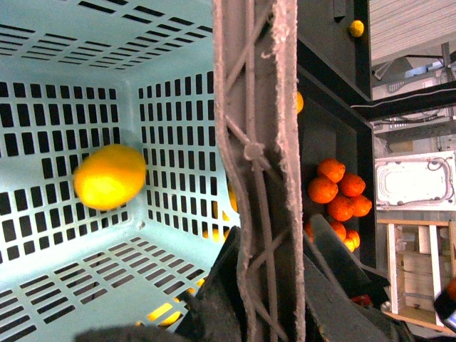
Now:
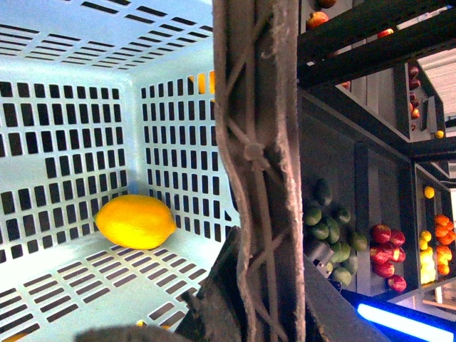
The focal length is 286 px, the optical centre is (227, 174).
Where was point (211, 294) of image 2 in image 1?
on the gripper
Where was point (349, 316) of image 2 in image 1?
on the gripper
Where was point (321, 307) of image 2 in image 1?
on the gripper
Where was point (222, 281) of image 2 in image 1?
on the gripper
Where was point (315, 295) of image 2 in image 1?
on the gripper
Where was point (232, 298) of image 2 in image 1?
on the gripper
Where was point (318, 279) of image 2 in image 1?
on the gripper
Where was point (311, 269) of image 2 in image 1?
on the gripper
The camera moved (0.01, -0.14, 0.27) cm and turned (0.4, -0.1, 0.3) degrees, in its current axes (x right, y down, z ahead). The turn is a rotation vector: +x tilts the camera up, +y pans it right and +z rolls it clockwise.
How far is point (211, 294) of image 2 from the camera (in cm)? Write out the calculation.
Same point in image 1: it moves with the camera, so can't triangulate
Depth by eye: about 7.0 cm
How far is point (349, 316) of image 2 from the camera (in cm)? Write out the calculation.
Same point in image 1: it moves with the camera, so can't triangulate
Depth by eye: about 6.5 cm
